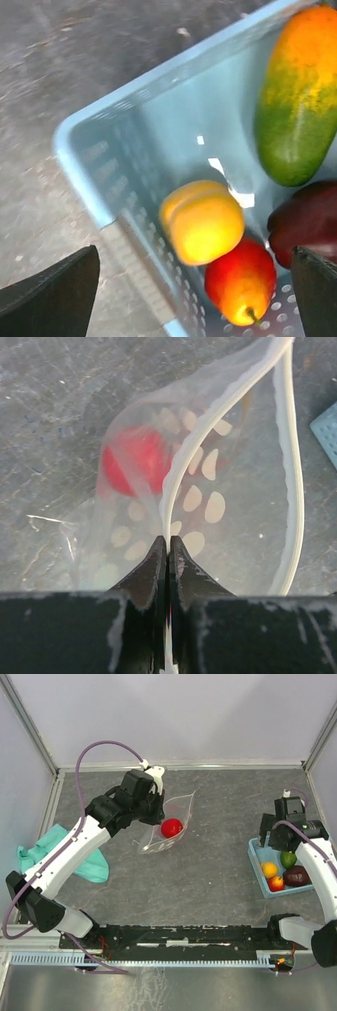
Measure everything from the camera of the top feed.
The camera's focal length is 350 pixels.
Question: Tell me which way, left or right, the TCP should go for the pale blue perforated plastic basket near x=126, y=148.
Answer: It's left for the pale blue perforated plastic basket near x=126, y=148.

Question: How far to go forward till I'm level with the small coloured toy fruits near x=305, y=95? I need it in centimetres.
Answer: Approximately 11.3 centimetres.

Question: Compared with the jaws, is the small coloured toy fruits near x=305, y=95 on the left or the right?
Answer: Right!

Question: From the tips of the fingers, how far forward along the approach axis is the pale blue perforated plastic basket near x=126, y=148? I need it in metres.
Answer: Around 0.134 metres to go.

